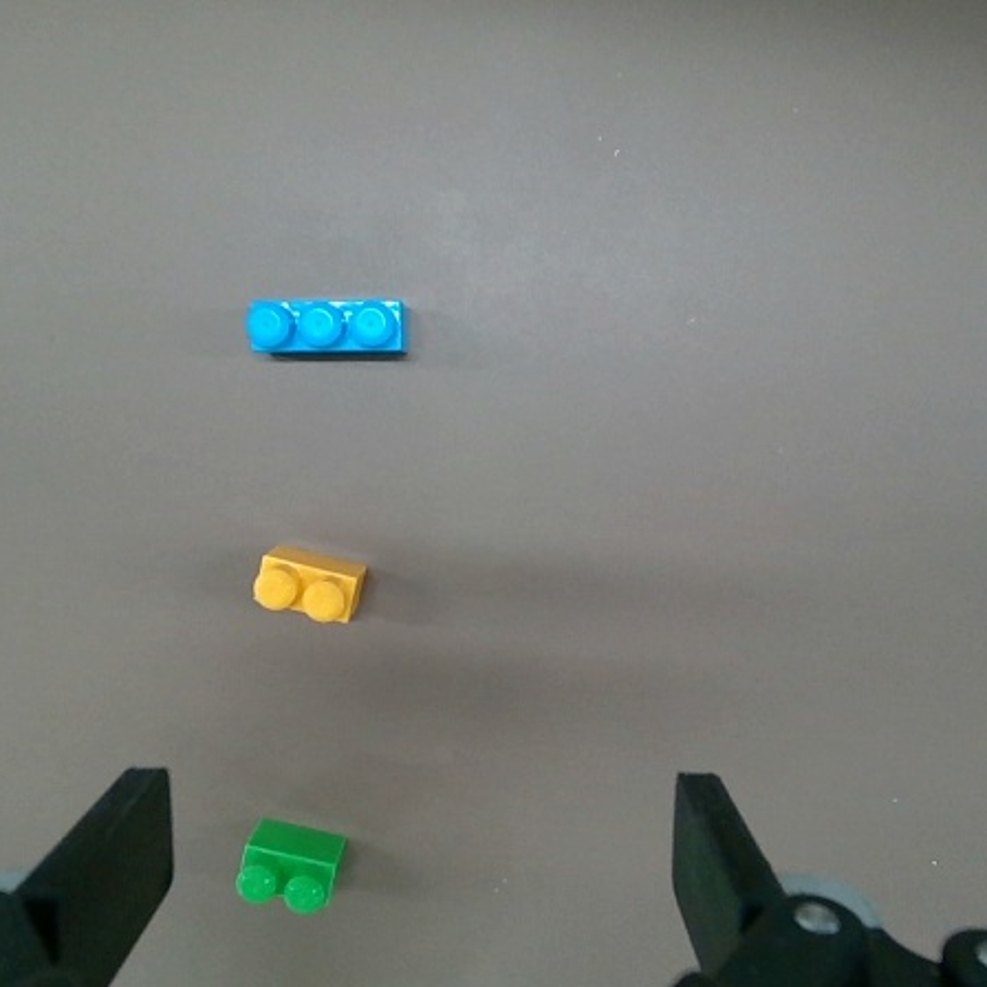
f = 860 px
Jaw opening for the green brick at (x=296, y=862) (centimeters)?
About 6.3 cm.

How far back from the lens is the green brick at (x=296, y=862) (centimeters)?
About 56.3 cm.

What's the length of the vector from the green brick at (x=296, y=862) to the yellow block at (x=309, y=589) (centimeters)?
About 18.9 cm.

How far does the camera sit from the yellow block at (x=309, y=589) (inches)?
About 20.9 in.

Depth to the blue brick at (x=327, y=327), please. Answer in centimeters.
About 52.1 cm.

